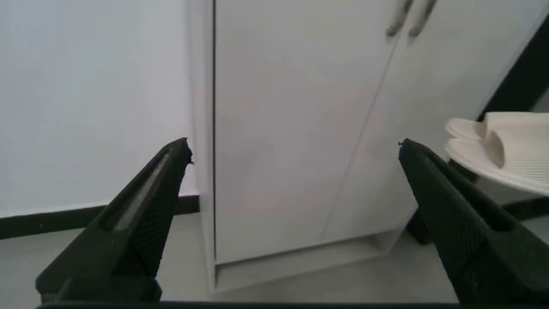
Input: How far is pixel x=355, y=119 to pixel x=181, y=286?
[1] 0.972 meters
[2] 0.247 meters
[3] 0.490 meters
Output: 3
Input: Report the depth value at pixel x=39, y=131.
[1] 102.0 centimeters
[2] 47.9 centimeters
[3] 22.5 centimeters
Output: 2
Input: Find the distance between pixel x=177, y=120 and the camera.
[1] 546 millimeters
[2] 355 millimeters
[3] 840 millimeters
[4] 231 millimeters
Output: 1
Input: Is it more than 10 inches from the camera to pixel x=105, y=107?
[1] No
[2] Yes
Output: 2
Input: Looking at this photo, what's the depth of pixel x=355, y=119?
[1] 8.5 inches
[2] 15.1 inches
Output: 2
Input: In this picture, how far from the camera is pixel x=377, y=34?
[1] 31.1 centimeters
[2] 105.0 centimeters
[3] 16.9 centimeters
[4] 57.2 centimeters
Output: 1
